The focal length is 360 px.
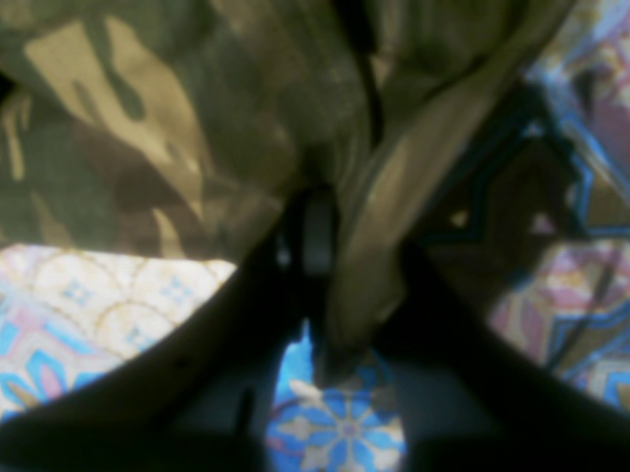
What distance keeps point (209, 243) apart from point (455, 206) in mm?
77

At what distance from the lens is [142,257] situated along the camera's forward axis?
12.0cm

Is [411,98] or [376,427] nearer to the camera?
[411,98]

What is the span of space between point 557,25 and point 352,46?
0.053 metres

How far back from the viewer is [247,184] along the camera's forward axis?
0.348 feet

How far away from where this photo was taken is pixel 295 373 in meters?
0.135

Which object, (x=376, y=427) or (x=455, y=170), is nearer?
(x=455, y=170)

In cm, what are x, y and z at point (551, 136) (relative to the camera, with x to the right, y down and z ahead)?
(6.7, -2.8, 9.8)

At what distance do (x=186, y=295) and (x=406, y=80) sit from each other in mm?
95

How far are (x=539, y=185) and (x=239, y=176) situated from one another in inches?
3.48

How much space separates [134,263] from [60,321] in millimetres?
51

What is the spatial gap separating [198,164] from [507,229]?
9.6 cm

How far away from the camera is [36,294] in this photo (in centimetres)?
14.0

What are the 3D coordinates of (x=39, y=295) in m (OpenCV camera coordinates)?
(-0.102, 0.022, 0.139)

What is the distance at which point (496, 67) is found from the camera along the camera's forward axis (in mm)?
87

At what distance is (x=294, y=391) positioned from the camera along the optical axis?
0.460 feet

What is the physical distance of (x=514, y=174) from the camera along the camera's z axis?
0.103m

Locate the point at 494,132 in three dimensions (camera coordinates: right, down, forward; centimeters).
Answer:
(4.9, -2.8, 9.5)

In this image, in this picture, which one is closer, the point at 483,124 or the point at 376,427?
the point at 483,124

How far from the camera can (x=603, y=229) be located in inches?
4.13

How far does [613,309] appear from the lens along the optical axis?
11.4cm
